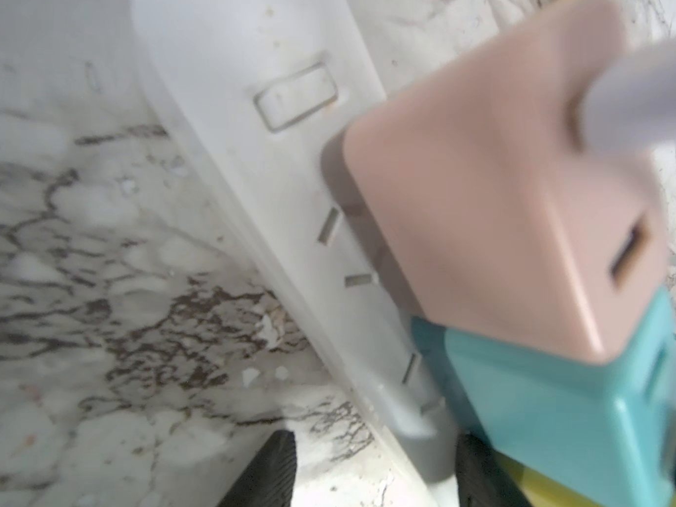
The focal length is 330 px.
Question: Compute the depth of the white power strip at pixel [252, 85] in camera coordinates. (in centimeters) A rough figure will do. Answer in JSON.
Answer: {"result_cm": 8}

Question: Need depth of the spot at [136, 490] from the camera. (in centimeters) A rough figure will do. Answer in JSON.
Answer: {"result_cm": 8}

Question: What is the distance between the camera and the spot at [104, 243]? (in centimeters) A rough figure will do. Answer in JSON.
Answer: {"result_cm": 7}

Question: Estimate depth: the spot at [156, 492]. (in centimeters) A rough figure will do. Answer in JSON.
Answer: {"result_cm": 8}

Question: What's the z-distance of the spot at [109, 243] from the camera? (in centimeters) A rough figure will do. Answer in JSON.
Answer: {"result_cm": 7}

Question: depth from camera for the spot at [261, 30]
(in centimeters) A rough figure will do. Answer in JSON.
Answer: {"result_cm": 8}

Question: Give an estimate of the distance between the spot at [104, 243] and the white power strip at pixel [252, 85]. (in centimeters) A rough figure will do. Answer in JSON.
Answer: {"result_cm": 4}

